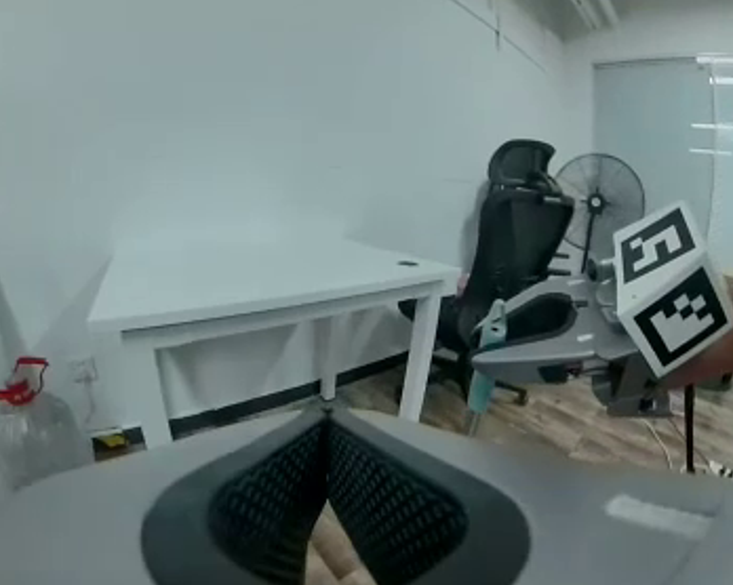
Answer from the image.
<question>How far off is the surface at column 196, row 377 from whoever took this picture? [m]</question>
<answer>Approximately 1.08 metres.</answer>
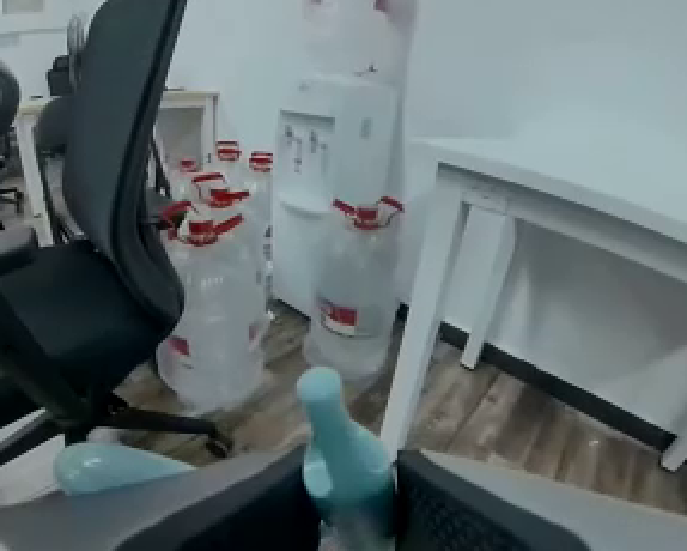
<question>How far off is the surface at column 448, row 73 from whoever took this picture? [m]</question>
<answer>Approximately 0.97 metres.</answer>
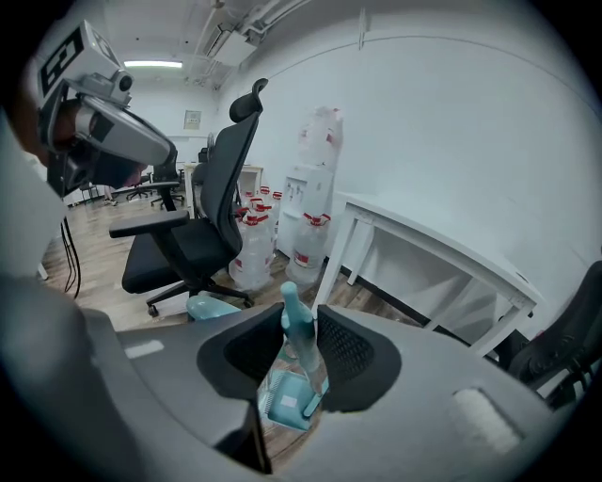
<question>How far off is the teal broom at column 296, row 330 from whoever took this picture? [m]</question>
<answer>Approximately 0.09 metres.</answer>
